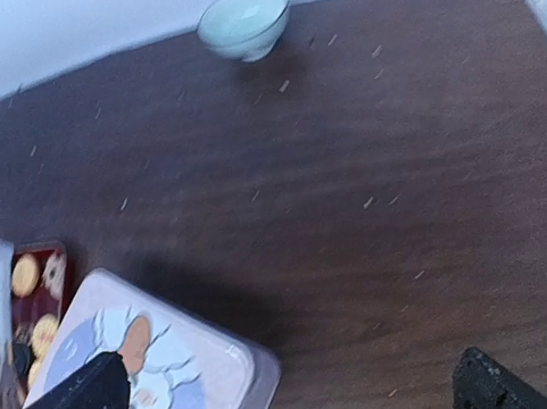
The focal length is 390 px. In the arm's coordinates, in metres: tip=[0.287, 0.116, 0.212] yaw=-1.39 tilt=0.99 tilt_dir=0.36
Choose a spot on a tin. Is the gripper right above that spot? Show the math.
Tin: at (165, 381)
Spot straight below the gripper: (362, 380)
Gap right in the picture ~ -0.127 m
Gap up in the picture ~ -0.001 m
Picture right, in the arm's axes = (cos(yaw), sin(yaw)) = (cos(-1.39), sin(-1.39)) = (0.180, -0.984)
Picture up, in the arm's axes = (-sin(yaw), cos(yaw)) = (0.984, 0.180)
Move = gap right * picture right + gap up * picture up = -0.127 * (0.180, -0.984) + (-0.001) * (0.984, 0.180) = (-0.024, 0.125) m
New position = tip + move = (0.287, 0.116) + (-0.024, 0.125) = (0.263, 0.241) m
Distance to move = sqrt((-0.024)**2 + 0.125**2) = 0.127 m
Lined up (within 0.02 m)? 0.127 >= 0.02, so no
